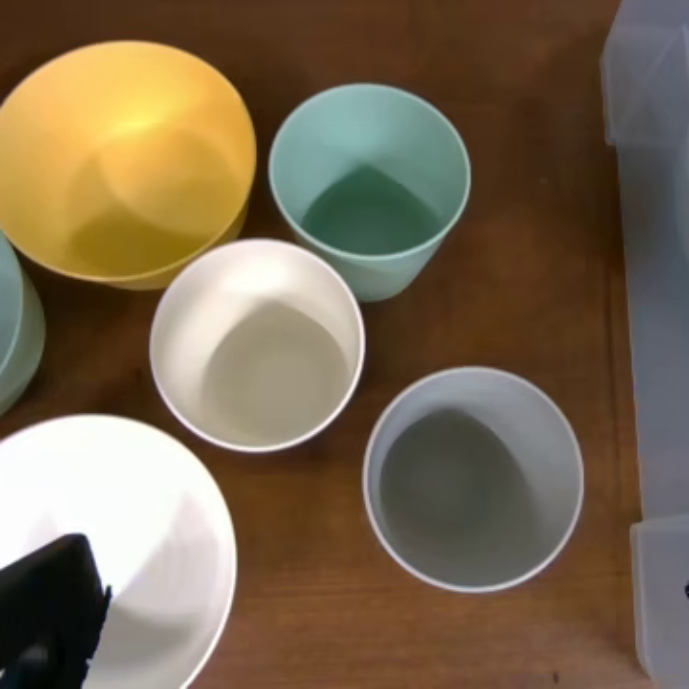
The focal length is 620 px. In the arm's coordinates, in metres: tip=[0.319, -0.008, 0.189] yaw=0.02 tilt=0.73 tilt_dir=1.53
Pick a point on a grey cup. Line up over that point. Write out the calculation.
Grey cup: pixel (473, 477)
Where the gripper would land: (381, 542)
Gap right in the picture ~ 0.045 m
Gap up in the picture ~ 0.026 m
Picture right, in the arm's axes = (cos(yaw), sin(yaw)) = (cos(0.02), sin(0.02)) = (1.000, 0.020)
Picture up, in the arm's axes = (-sin(yaw), cos(yaw)) = (-0.020, 1.000)
Move = gap right * picture right + gap up * picture up = 0.045 * (1.000, 0.020) + 0.026 * (-0.020, 1.000) = (0.044, 0.027) m
Goal = tip + move = (0.319, -0.008) + (0.044, 0.027) = (0.363, 0.019) m
Length of the move = sqrt(0.044**2 + 0.027**2) = 0.052 m
Lined up to begin with (within 0.02 m)? 0.052 >= 0.02, so no
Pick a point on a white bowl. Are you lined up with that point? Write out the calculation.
White bowl: pixel (77, 487)
Where the gripper would land: (381, 542)
Gap right in the picture ~ -0.133 m
Gap up in the picture ~ 0.019 m
Picture right, in the arm's axes = (cos(yaw), sin(yaw)) = (cos(0.02), sin(0.02)) = (1.000, 0.020)
Picture up, in the arm's axes = (-sin(yaw), cos(yaw)) = (-0.020, 1.000)
Move = gap right * picture right + gap up * picture up = -0.133 * (1.000, 0.020) + 0.019 * (-0.020, 1.000) = (-0.133, 0.016) m
Goal = tip + move = (0.319, -0.008) + (-0.133, 0.016) = (0.186, 0.008) m
Length of the move = sqrt((-0.133)**2 + 0.016**2) = 0.134 m
Lined up (within 0.02 m)? 0.134 >= 0.02, so no
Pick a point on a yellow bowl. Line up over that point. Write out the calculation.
Yellow bowl: pixel (119, 157)
Where the gripper would land: (381, 542)
Gap right in the picture ~ -0.139 m
Gap up in the picture ~ 0.188 m
Picture right, in the arm's axes = (cos(yaw), sin(yaw)) = (cos(0.02), sin(0.02)) = (1.000, 0.020)
Picture up, in the arm's axes = (-sin(yaw), cos(yaw)) = (-0.020, 1.000)
Move = gap right * picture right + gap up * picture up = -0.139 * (1.000, 0.020) + 0.188 * (-0.020, 1.000) = (-0.143, 0.185) m
Goal = tip + move = (0.319, -0.008) + (-0.143, 0.185) = (0.176, 0.177) m
Length of the move = sqrt((-0.143)**2 + 0.185**2) = 0.234 m
Lined up to begin with (within 0.02 m)? 0.234 >= 0.02, so no
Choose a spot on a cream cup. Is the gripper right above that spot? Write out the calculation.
Cream cup: pixel (259, 345)
Where the gripper would land: (381, 542)
Gap right in the picture ~ -0.059 m
Gap up in the picture ~ 0.087 m
Picture right, in the arm's axes = (cos(yaw), sin(yaw)) = (cos(0.02), sin(0.02)) = (1.000, 0.020)
Picture up, in the arm's axes = (-sin(yaw), cos(yaw)) = (-0.020, 1.000)
Move = gap right * picture right + gap up * picture up = -0.059 * (1.000, 0.020) + 0.087 * (-0.020, 1.000) = (-0.061, 0.086) m
Goal = tip + move = (0.319, -0.008) + (-0.061, 0.086) = (0.258, 0.078) m
Length of the move = sqrt((-0.061)**2 + 0.086**2) = 0.105 m
Lined up (within 0.02 m)? 0.105 >= 0.02, so no
